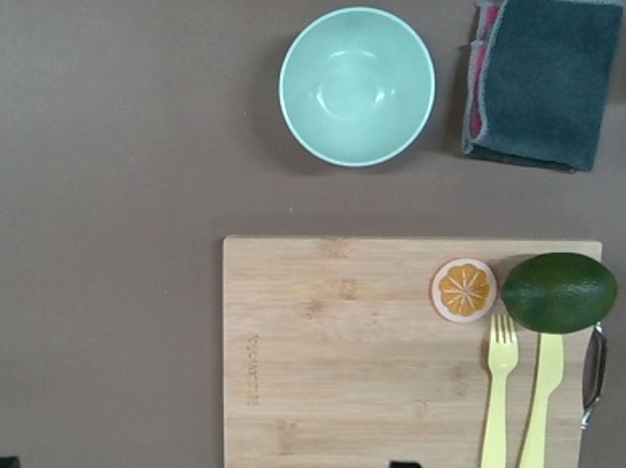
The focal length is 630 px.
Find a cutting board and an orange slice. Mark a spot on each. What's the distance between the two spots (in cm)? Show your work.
Cutting board: pixel (350, 380), depth ≈ 56.6 cm
Orange slice: pixel (464, 288), depth ≈ 54.2 cm
Offset across the image ≈ 12.8 cm
Depth offset = 56.6 − 54.2 = 2.4 cm
Distance = √(offset across the image² + depth offset²) = √(12.8² + 2.4²) = 13.0 cm
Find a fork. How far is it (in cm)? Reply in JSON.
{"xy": [502, 351], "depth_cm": 54.6}
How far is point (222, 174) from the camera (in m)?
0.550
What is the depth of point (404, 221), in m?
0.551
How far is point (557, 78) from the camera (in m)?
0.506
